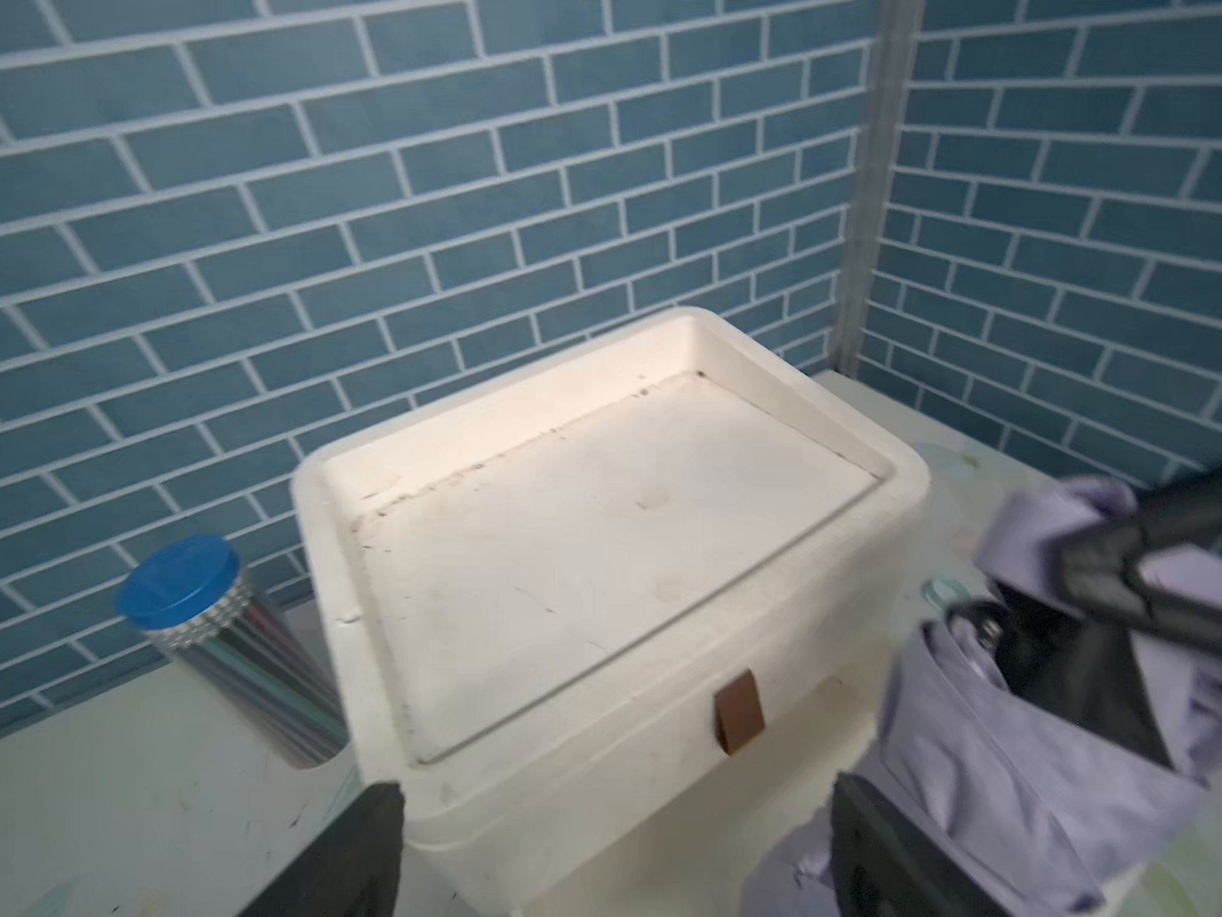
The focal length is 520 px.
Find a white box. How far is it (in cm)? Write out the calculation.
Position in the image: (627, 526)
Opposite edges: (351, 727), (824, 390)
Size in the image = sqrt((824 - 351)^2 + (727 - 390)^2) = 581 px
True size: about 26.5 cm
Depth = focal length * true size / size in the image = 520 * 26.5 / 581 = 23.7 cm
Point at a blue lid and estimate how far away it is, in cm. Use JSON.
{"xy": [182, 580], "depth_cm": 33.3}
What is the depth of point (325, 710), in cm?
42.8
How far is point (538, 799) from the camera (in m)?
0.183
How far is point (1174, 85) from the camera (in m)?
0.431
